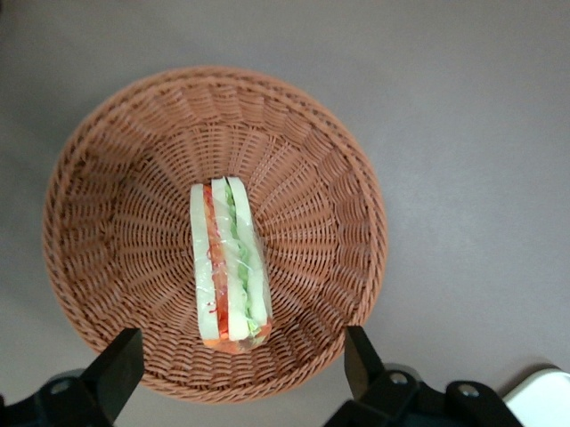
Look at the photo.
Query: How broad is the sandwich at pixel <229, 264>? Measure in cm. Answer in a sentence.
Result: From the image, the width of the sandwich at pixel <229, 264> is estimated at 5.0 cm.
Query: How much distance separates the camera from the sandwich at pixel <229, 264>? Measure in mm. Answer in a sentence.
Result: The sandwich at pixel <229, 264> appears at a camera distance of 250 mm.
